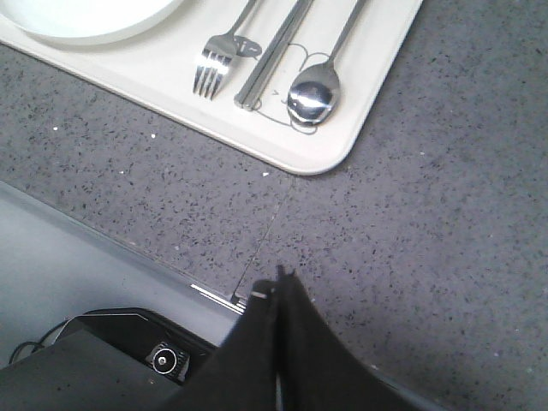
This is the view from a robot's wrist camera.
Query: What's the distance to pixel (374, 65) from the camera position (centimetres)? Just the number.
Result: 32.8
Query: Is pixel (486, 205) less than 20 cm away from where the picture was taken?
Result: nope
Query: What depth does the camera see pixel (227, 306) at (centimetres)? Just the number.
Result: 27.3
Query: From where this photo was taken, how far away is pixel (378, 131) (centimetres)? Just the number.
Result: 31.0
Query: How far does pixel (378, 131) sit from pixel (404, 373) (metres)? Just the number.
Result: 0.163
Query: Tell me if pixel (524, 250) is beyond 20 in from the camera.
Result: nope
